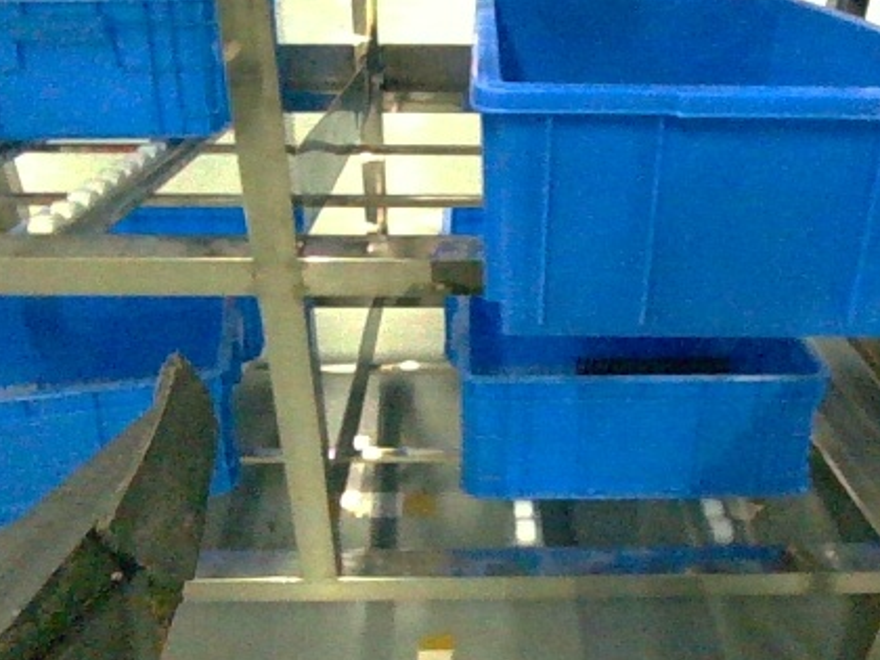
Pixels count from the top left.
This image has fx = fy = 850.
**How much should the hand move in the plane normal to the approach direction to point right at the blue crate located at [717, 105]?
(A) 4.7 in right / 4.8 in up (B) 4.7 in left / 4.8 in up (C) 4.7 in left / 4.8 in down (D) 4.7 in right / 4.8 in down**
D

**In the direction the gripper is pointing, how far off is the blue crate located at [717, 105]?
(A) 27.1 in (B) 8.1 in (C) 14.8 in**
C

